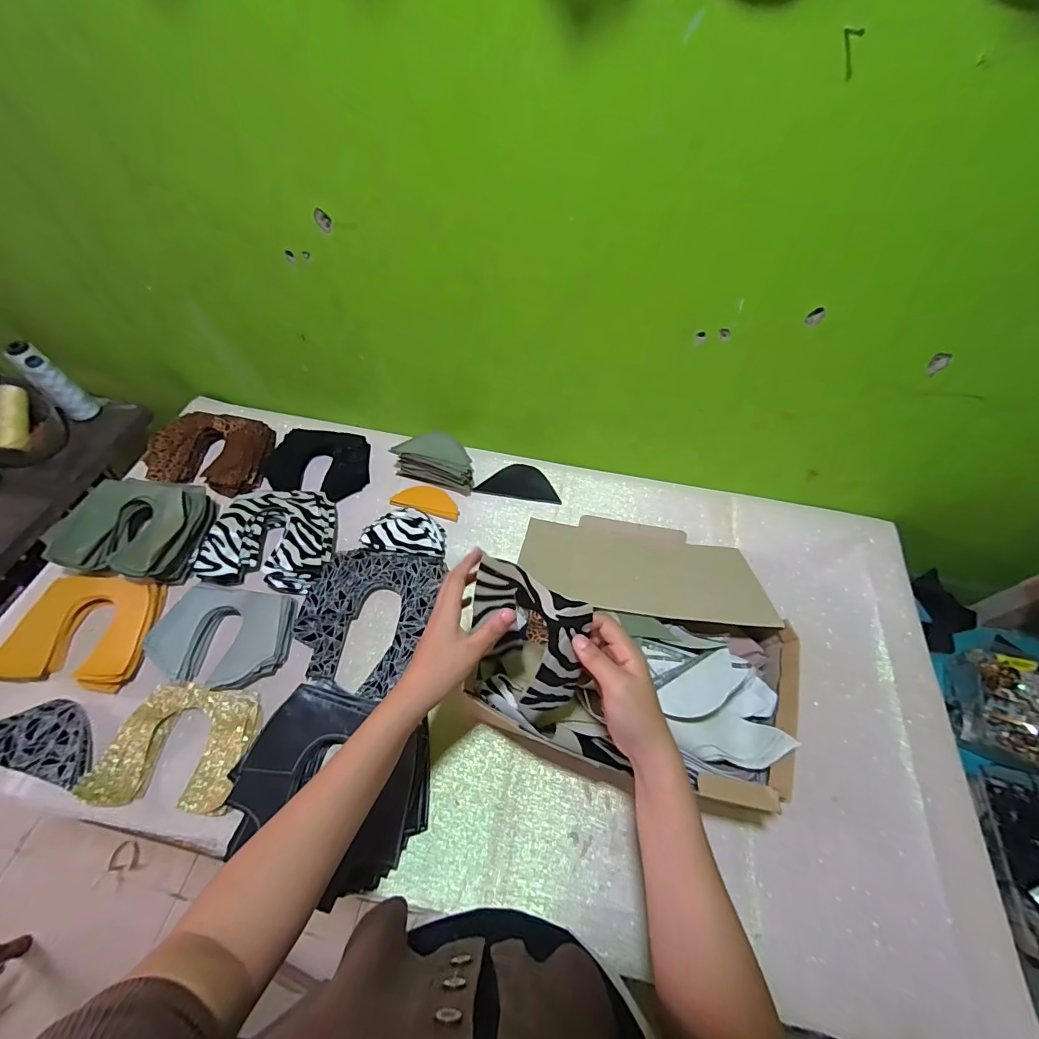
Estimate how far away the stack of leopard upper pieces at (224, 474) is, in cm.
73.8
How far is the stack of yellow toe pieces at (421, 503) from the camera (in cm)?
71.1
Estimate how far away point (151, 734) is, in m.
0.502
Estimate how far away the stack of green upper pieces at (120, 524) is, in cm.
63.7
